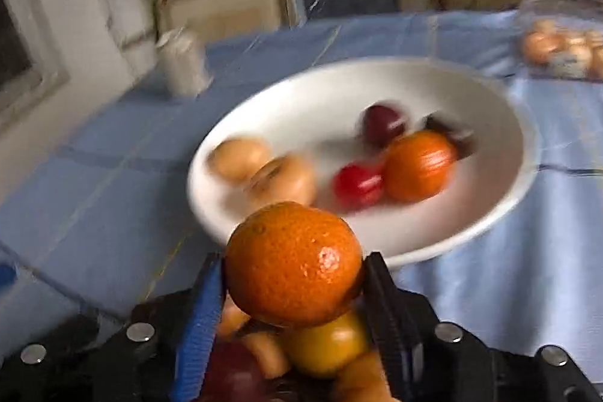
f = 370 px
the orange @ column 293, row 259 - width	0.042 metres
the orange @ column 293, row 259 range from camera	0.106 metres
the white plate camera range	0.353 metres
